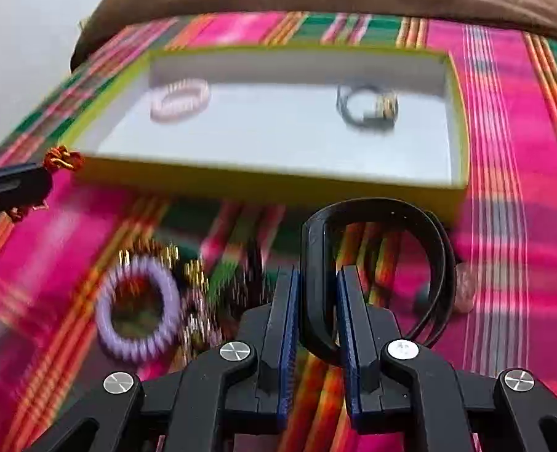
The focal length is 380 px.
Measured from the camera, point (247, 236) is eight inches away.
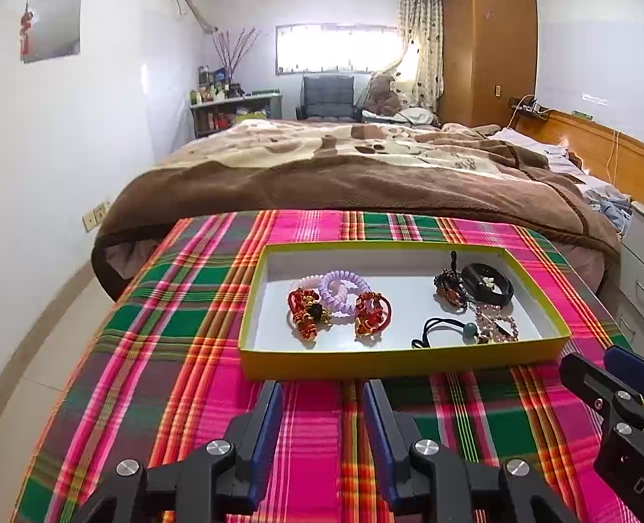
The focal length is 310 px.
Measured from the camera, point (420, 374) is eight inches away.
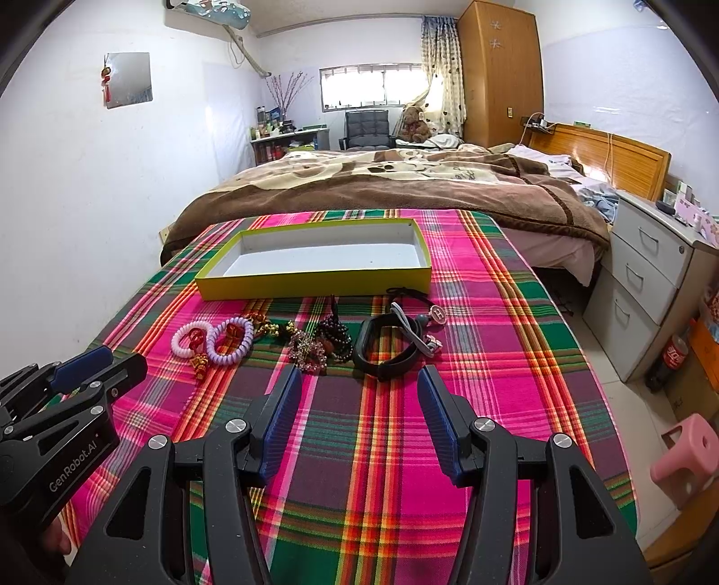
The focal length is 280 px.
Measured from the camera, point (362, 401) is eight inches away.
